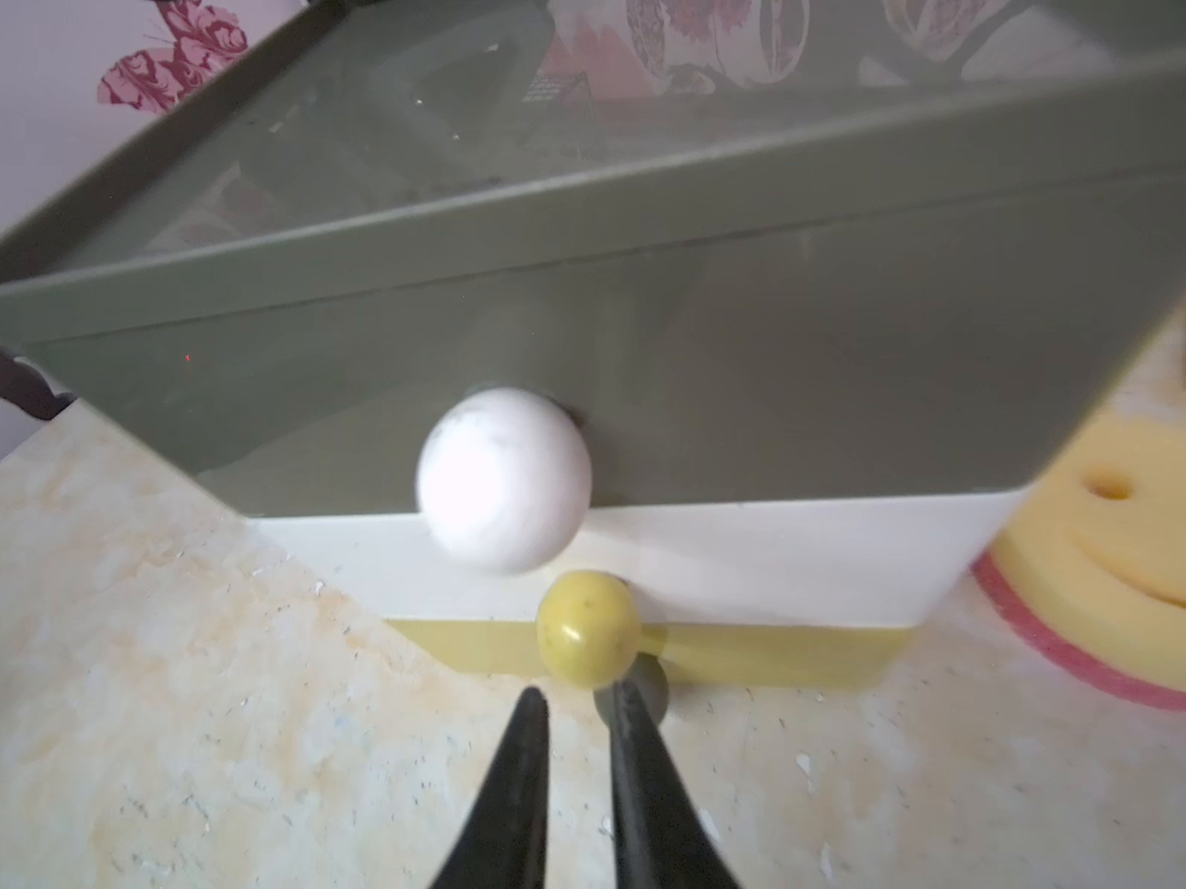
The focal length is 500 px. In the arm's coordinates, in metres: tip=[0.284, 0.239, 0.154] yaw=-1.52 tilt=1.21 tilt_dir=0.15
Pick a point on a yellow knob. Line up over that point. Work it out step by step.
Yellow knob: pixel (588, 638)
Where the gripper would land: (670, 820)
Error right in the image ≈ -0.004 m
Error up in the image ≈ 0.022 m
Image right, in the arm's axes = (cos(yaw), sin(yaw)) = (cos(-1.52), sin(-1.52)) = (0.051, -0.999)
Image up, in the arm's axes = (-sin(yaw), cos(yaw)) = (0.999, 0.051)
Move = error right × image right + error up × image up = -0.004 × (0.051, -0.999) + 0.022 × (0.999, 0.051) = (0.022, 0.005) m
New position = tip + move = (0.284, 0.239) + (0.022, 0.005) = (0.306, 0.244) m
Distance to move = √(0.022² + 0.005²) = 0.023 m
Lined up before the move (within 0.02 m)? 0.023 ≥ 0.02, so no
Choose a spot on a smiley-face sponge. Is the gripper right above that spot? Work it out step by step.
Smiley-face sponge: pixel (1162, 568)
Where the gripper would land: (670, 820)
Error right in the image ≈ 0.183 m
Error up in the image ≈ 0.060 m
Image right, in the arm's axes = (cos(yaw), sin(yaw)) = (cos(-1.52), sin(-1.52)) = (0.051, -0.999)
Image up, in the arm's axes = (-sin(yaw), cos(yaw)) = (0.999, 0.051)
Move = error right × image right + error up × image up = 0.183 × (0.051, -0.999) + 0.060 × (0.999, 0.051) = (0.069, -0.180) m
New position = tip + move = (0.284, 0.239) + (0.069, -0.180) = (0.353, 0.059) m
Distance to move = √(0.069² + (-0.180)²) = 0.193 m
Lined up (within 0.02 m)? 0.193 ≥ 0.02, so no
